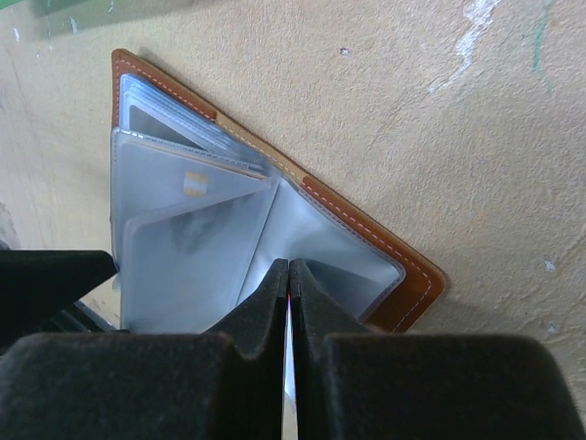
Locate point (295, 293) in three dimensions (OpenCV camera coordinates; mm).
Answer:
(1, 20, 106)

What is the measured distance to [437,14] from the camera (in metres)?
0.092

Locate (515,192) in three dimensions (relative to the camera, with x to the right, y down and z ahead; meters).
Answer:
(0.057, -0.007, 0.097)

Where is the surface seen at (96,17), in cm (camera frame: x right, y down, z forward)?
(-9.0, -9.3, 17.4)

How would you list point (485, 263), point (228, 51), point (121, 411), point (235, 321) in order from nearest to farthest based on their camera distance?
point (121, 411) < point (235, 321) < point (485, 263) < point (228, 51)

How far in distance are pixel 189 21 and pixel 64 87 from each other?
4.69 inches

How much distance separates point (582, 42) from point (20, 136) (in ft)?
1.117

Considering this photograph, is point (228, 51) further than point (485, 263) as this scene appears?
Yes

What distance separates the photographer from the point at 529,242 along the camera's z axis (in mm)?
99

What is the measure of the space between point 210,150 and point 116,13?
80 millimetres

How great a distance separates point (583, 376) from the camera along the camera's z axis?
0.104 meters

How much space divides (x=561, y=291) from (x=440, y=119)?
0.055m

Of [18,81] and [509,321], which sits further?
[18,81]

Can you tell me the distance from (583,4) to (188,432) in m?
0.101

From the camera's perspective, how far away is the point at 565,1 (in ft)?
0.256

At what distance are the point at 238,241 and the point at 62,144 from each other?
169mm

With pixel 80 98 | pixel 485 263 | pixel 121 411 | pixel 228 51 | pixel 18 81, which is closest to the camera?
pixel 121 411

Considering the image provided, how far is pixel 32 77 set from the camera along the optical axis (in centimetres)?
23.7

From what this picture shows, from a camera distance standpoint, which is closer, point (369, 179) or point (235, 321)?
point (235, 321)

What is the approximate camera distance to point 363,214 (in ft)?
0.416

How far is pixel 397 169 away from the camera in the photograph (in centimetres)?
11.4

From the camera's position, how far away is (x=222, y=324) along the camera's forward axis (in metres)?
0.084

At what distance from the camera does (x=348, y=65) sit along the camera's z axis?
11.1cm
